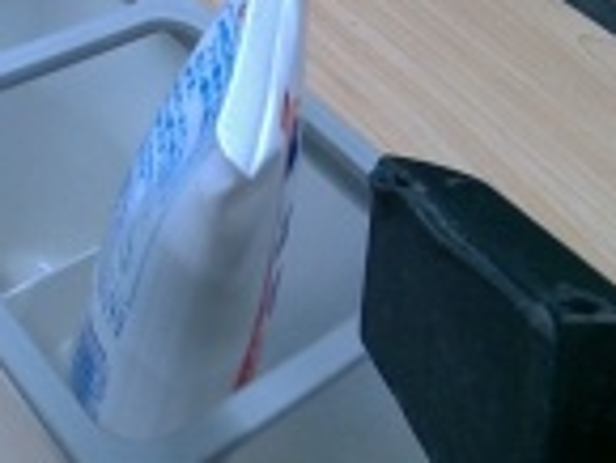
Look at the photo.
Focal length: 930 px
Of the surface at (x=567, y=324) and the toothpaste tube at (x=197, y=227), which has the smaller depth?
surface at (x=567, y=324)
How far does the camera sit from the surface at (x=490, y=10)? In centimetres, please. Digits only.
41.8
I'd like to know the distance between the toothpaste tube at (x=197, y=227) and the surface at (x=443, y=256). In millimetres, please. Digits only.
34
